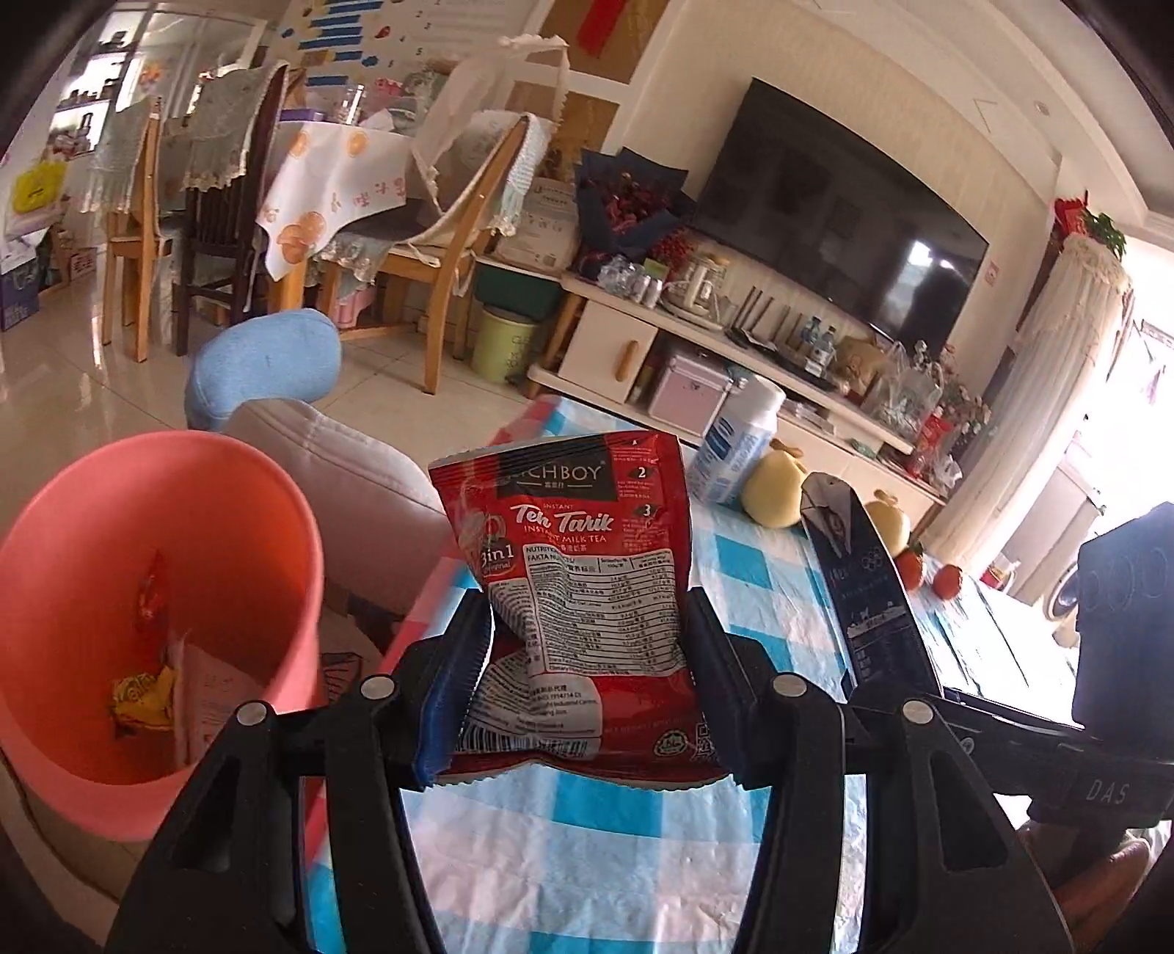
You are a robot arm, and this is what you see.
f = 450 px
(1) State whether the blue-and-white checked plastic cloth at (536, 859) lies to the right or left of the white bottle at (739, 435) as seen in the image.
Solution: left
(2) To get to the red snack wrapper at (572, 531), what vertical direction in the photo does the blue-and-white checked plastic cloth at (536, 859) need to move in?
Solution: up
(3) Is the white bottle wider than a width of 1.4in? (yes/no)
Solution: yes
(4) Which way does the white bottle need to move relative to the camera to reach the blue-and-white checked plastic cloth at (536, 859), farther or closer?
Solution: closer
(5) Does sliding the white bottle across to the red snack wrapper bring it closer to the camera or take it farther from the camera?
Solution: closer
(6) To put the white bottle at the blue-and-white checked plastic cloth at (536, 859), which way in the frame must it move? Answer with up or down.
Solution: down
